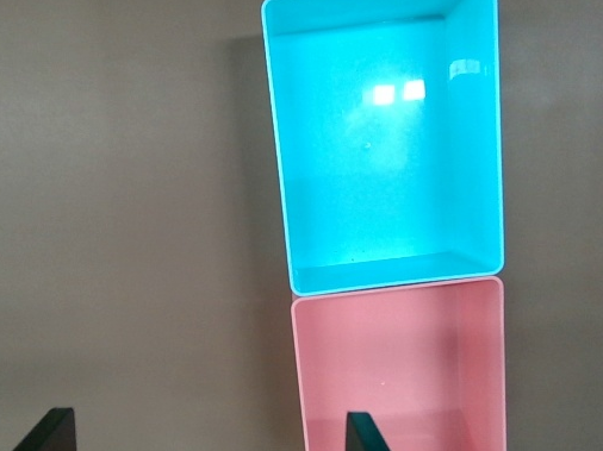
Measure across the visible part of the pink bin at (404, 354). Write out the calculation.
Actual size ≈ 25.8 cm
Edges: (303, 418), (504, 397)
Apparent size = sqrt((504 - 303)^2 + (418 - 397)^2) = 202 px
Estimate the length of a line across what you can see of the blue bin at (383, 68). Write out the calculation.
Actual size ≈ 25.4 cm
Edges: (276, 144), (499, 121)
Apparent size = sqrt((499 - 276)^2 + (144 - 121)^2) = 224 px
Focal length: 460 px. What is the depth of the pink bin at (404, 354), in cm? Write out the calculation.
Distance = focal length * actual size / apparent size = 460 * 25.8 / 202 = 58.8 cm
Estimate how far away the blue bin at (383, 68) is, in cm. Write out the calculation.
Distance = focal length * actual size / apparent size = 460 * 25.4 / 224 = 52.2 cm
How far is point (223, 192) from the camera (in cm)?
60.2
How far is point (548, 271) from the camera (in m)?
0.613
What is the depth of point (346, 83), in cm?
58.0
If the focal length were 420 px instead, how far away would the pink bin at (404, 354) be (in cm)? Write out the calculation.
Distance = focal length * actual size / apparent size = 420 * 25.8 / 202 = 53.6 cm
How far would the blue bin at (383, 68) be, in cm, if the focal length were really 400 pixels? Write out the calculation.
Distance = focal length * actual size / apparent size = 400 * 25.4 / 224 = 45.4 cm
